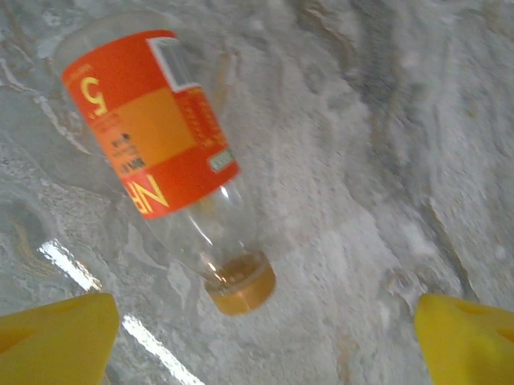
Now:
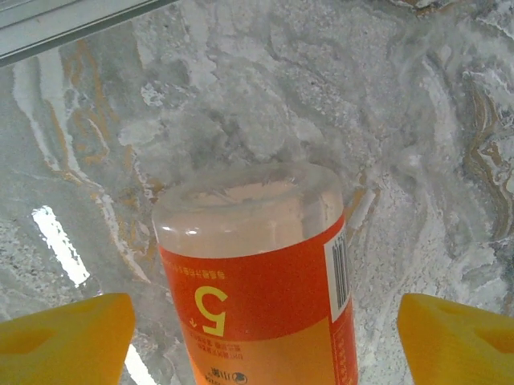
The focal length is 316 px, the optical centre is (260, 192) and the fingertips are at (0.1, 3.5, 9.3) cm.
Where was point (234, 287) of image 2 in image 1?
[98, 72]
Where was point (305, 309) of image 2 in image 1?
[148, 78]
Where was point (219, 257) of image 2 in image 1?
[83, 54]
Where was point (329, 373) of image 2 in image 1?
[184, 127]
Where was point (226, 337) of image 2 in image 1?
[108, 110]
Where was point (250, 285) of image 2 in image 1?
[106, 65]
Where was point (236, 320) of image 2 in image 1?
[108, 94]
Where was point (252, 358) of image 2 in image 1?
[126, 118]
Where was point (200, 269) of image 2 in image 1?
[77, 69]
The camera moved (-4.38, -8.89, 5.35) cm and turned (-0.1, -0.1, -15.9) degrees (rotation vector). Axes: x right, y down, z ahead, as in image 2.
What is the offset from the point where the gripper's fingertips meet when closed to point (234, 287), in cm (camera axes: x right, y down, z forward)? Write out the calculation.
In image 1: (98, 72)
Lens distortion: small
With the camera's turn undone = (98, 72) rotated by (0.1, 0.1, 15.9) degrees = (138, 32)
Disparity in y = 32 - 287 = -255 px
Pixels from centre = 32 - 192 = -160 px
Depth = (focal length · move down - pixels from centre · move ahead) / disparity = (316 · (-8.89) - (-160) · 5.35) / (-255) = (-2809.24 - (-856)) / (-255) = -1953.24 / (-255) = 7.7 cm
Right of the camera = (x - centre x) · depth / focal length = (234 - 260) · 7.7 / 316 = -0.6 cm
Down from the camera = (y - centre y) · depth / focal length = (287 - 192) · 7.7 / 316 = 2.3 cm
Offset = (right, down, depth) - fingertips = (-0.6, 2.3, 7.7) - (0.1, 3.5, 9.3) = (-0.7, -1.2, -1.6) cm
Between the fingers? maybe
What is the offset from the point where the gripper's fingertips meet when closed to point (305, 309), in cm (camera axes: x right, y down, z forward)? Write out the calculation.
In image 1: (148, 78)
Lens distortion: small
With the camera's turn undone = (148, 78) rotated by (0.1, 0.1, 15.9) degrees = (184, 51)
Disparity in y = 51 - 309 = -258 px
Pixels from centre = 51 - 192 = -141 px
Depth = (focal length · move down - pixels from centre · move ahead) / disparity = (316 · (-8.89) - (-141) · 5.35) / (-258) = (-2809.24 - (-754.35)) / (-258) = -2054.89 / (-258) = 8.0 cm
Right of the camera = (x - centre x) · depth / focal length = (305 - 260) · 8.0 / 316 = 1.1 cm
Down from the camera = (y - centre y) · depth / focal length = (309 - 192) · 8.0 / 316 = 3.0 cm
Offset = (right, down, depth) - fingertips = (1.1, 3.0, 8.0) - (0.1, 3.5, 9.3) = (1.0, -0.5, -1.3) cm
Between the fingers? maybe
